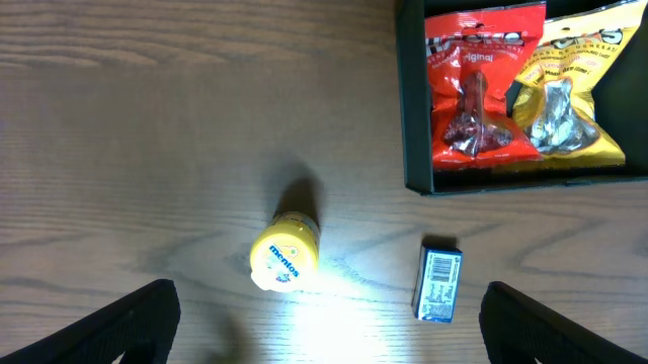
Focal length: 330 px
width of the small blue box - 0.04 metres
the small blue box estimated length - 0.08 metres
